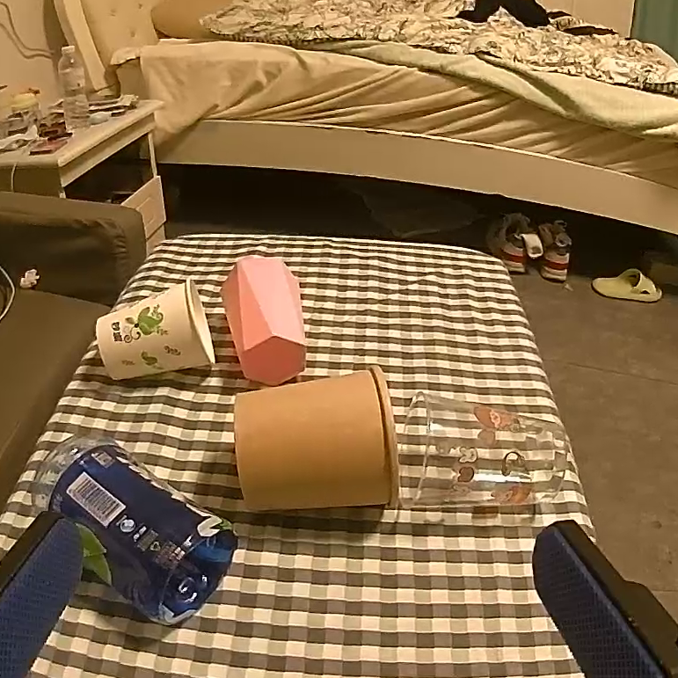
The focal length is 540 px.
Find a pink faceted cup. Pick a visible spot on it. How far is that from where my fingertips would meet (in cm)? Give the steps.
Where the fingertips would meet: at (315, 510), depth ≈ 12.9 cm
Pink faceted cup: at (265, 321), depth ≈ 40.1 cm
Ahead = object depth - fingertip depth = 40.1 - 12.9 = 27.2 cm
Right of the fingertips ≈ -3.5 cm
Down from the fingertips ≈ -6.6 cm
Distance = sqrt(ahead^2 + right^2 + down^2) = sqrt(27.2^2 + (-3.5)^2 + (-6.6)^2) = 28.2 cm
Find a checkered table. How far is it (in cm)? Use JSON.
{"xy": [336, 661], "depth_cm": 25.9}
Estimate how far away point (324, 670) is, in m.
0.255
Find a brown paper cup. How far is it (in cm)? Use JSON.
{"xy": [310, 452], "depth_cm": 29.2}
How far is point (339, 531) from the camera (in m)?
0.324
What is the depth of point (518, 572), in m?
0.297
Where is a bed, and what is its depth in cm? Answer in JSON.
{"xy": [443, 97], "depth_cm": 124.8}
